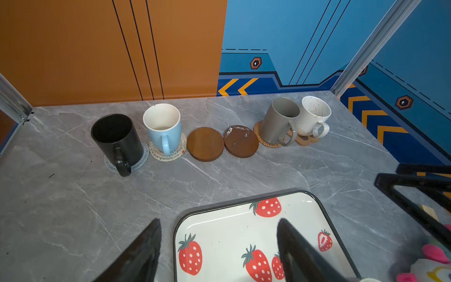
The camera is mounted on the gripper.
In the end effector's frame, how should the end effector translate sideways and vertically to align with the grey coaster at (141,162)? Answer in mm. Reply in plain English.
The in-plane displacement from the gripper axis to the grey coaster at (141,162) amounts to 197 millimetres to the left and 146 millimetres down.
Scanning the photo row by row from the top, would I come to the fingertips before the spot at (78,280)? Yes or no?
Yes.
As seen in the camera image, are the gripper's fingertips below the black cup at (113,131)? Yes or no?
Yes.
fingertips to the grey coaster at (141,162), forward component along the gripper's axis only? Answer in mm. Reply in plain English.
The approach depth from the fingertips to the grey coaster at (141,162) is about 279 millimetres.
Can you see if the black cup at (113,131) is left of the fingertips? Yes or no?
yes
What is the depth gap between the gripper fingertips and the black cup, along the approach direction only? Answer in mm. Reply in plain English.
Looking down the gripper's axis, the fingertips are behind the black cup by 290 millimetres.
